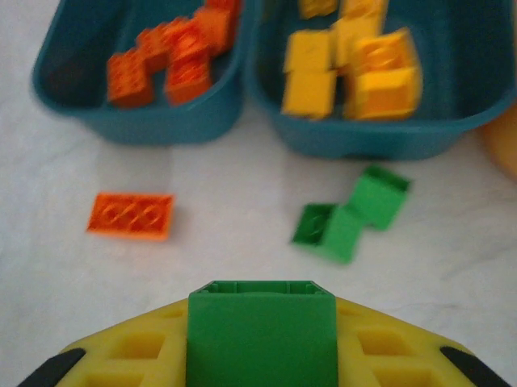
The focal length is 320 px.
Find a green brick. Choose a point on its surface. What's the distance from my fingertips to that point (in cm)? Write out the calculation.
Where the fingertips would meet: pixel (259, 314), depth ≈ 9.3 cm
Green brick: pixel (329, 229), depth ≈ 19.6 cm
Ahead = object depth - fingertip depth = 19.6 - 9.3 = 10.3 cm
Right of the fingertips ≈ 4.4 cm
Down from the fingertips ≈ -1.4 cm
Distance = √(ahead² + right² + down²) = √(10.3² + 4.4² + (-1.4)²) = 11.3 cm
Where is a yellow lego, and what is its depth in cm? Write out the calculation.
Pixel: (309, 93)
Opposite edges: (285, 89), (334, 96)
Apparent span = √((334 - 285)² + (96 - 89)²) = 49 px
True span ≈ 3.6 cm
Distance from the camera = focal length · true span / apparent span = 320 · 3.6 / 49 = 23.5 cm
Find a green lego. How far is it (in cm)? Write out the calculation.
Pixel: (259, 334)
Opposite edges: (187, 334), (336, 334)
Apparent span = 336 - 187 = 149 px
True span ≈ 3.0 cm
Distance from the camera = focal length · true span / apparent span = 320 · 3.0 / 149 = 6.4 cm
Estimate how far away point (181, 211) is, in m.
0.251
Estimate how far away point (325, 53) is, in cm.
23.9
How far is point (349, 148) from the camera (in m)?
0.213
